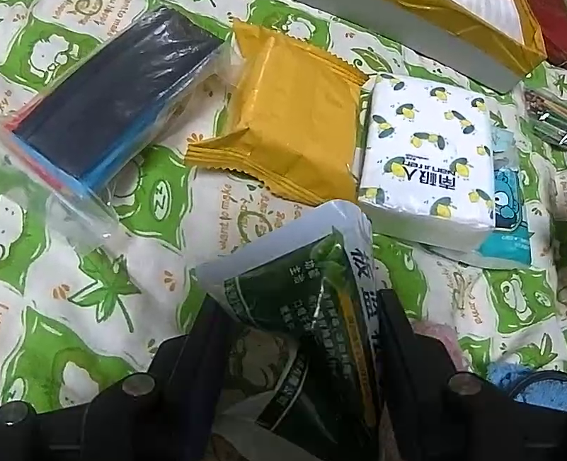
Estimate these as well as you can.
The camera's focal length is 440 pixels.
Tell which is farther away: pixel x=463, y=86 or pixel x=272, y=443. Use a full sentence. Of pixel x=463, y=86 and pixel x=272, y=443, the one farther from the camera is pixel x=463, y=86.
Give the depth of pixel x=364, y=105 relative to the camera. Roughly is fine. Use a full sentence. Seen from the camera, pixel x=364, y=105 lies at a depth of 7in.
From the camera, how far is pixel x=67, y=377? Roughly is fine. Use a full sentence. Pixel x=67, y=377 has a depth from the camera of 4in.
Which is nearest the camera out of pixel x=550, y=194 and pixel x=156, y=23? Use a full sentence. Of pixel x=550, y=194 and pixel x=156, y=23, the lower depth value goes to pixel x=156, y=23.
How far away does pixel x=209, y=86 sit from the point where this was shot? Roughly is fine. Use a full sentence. The image puts pixel x=209, y=86 at a depth of 7in.
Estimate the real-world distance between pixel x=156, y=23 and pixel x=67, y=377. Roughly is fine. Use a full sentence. The segment joining pixel x=156, y=23 and pixel x=67, y=377 has a length of 5in.
